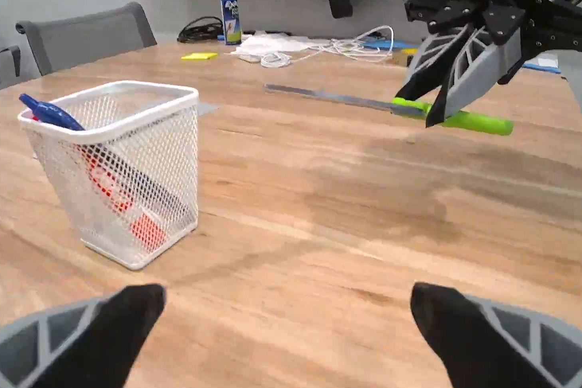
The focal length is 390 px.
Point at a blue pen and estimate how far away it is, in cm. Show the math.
Position in the image: (51, 114)
Endpoints: (25, 105), (80, 124)
Apparent size = √((80 - 25)² + (124 - 105)²) = 58 px
Real size ≈ 3.4 cm
Depth = focal length · real size / apparent size = 390 · 3.4 / 58 = 22.9 cm
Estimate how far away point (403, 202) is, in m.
0.34
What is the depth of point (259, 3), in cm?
129.8
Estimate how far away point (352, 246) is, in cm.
28.7
